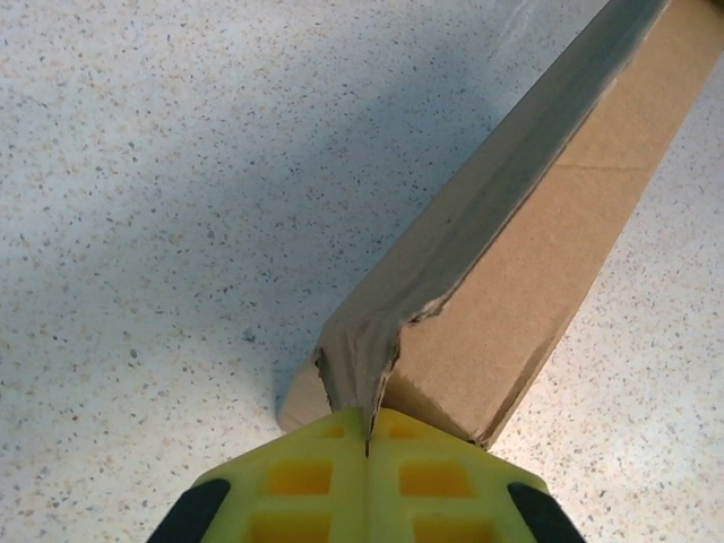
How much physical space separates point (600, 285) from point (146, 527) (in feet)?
1.126

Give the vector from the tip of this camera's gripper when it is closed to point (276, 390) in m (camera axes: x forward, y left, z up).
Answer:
(0.164, 0.051, -0.036)

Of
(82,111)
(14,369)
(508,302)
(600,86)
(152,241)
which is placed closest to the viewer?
(508,302)

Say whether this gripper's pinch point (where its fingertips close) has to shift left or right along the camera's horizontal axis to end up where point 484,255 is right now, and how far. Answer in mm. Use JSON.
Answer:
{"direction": "right", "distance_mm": 31}

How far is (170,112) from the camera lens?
31.0cm

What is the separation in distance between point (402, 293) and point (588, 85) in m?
0.118

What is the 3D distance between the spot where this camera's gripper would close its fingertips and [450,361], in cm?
2.9

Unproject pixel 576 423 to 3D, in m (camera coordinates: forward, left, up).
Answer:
(0.295, -0.145, -0.103)

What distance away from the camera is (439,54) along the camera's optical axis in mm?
403

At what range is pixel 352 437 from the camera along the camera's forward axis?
7.7 cm

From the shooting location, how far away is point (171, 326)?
25.6cm

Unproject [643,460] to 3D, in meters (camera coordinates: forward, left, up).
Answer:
(0.296, -0.191, -0.129)

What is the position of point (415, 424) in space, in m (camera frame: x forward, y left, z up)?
(0.081, -0.010, -0.028)

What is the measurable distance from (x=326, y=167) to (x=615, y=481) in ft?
0.955

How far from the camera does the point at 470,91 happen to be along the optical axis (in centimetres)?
39.5

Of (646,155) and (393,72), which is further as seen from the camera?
(393,72)

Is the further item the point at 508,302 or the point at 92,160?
the point at 92,160

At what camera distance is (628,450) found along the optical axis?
29.7 centimetres

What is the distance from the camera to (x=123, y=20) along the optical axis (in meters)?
0.331

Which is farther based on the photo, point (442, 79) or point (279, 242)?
point (442, 79)

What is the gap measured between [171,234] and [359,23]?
0.259 meters

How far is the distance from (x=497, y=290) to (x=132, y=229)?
0.239 metres

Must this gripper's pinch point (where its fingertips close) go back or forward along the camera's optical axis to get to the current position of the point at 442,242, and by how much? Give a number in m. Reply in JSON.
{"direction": "forward", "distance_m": 0.034}

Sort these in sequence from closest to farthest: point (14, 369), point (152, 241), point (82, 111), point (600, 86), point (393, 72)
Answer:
point (600, 86), point (14, 369), point (152, 241), point (82, 111), point (393, 72)

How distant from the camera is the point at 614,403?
308 millimetres

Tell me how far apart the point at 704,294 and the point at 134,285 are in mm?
440

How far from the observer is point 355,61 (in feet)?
1.225
